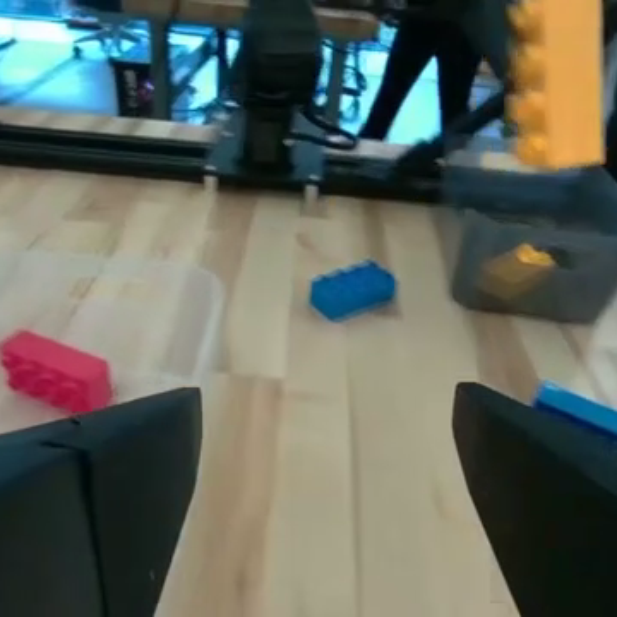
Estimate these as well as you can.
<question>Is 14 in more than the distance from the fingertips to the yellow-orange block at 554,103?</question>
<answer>yep</answer>
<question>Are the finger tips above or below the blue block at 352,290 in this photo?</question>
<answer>below</answer>
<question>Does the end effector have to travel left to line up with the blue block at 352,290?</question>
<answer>nope</answer>
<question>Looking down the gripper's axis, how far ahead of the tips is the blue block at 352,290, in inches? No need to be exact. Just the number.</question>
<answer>12</answer>
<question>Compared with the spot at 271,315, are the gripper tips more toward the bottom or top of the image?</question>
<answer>bottom</answer>
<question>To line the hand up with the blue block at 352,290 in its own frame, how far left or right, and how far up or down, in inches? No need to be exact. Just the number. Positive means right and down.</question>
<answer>2, 3</answer>
